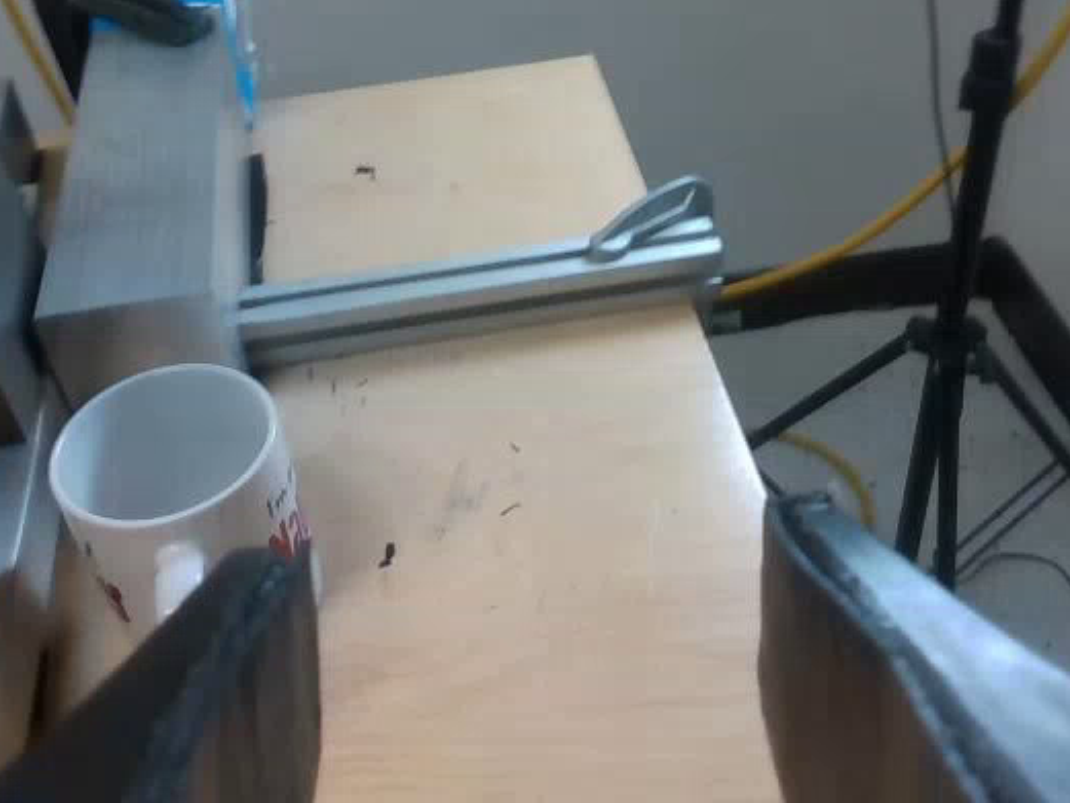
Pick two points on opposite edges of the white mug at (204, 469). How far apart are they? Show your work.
Real span ≈ 7.8 cm
Edges: (76, 538), (281, 428)
Span in the image = √((281 - 76)² + (538 - 428)²) = 233 px
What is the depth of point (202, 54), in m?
0.72
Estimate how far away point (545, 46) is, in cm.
141.4
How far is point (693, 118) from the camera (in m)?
1.50
